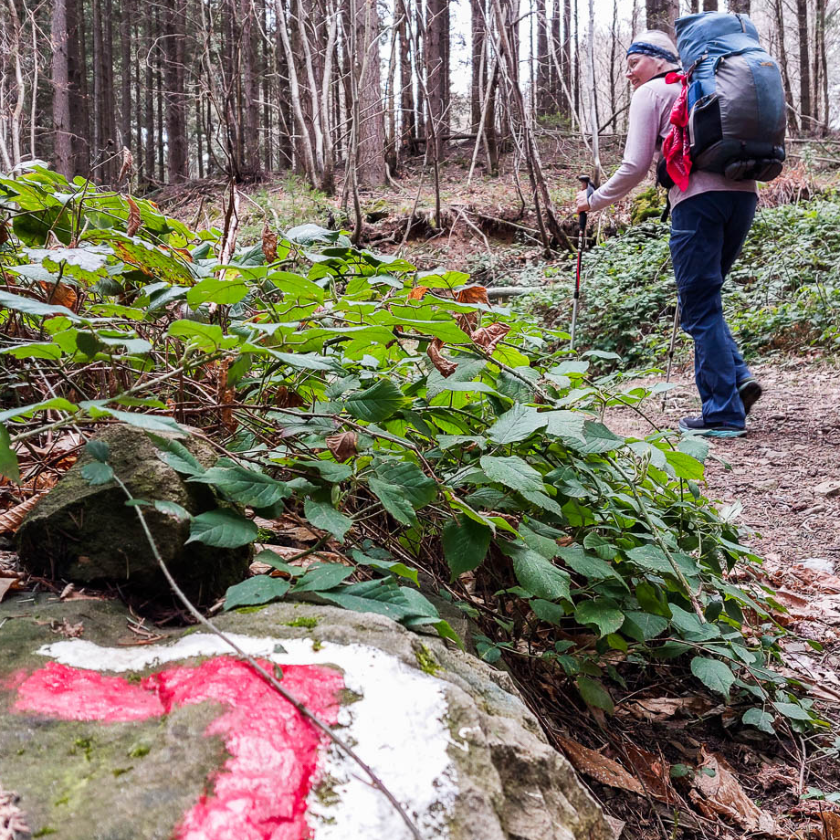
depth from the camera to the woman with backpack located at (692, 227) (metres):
3.53
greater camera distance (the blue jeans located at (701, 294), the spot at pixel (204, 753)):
blue jeans located at (701, 294)
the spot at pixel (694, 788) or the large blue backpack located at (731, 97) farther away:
large blue backpack located at (731, 97)
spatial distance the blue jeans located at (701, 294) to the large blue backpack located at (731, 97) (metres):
0.75
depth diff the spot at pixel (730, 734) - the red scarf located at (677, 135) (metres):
-1.46
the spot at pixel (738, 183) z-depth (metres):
3.47
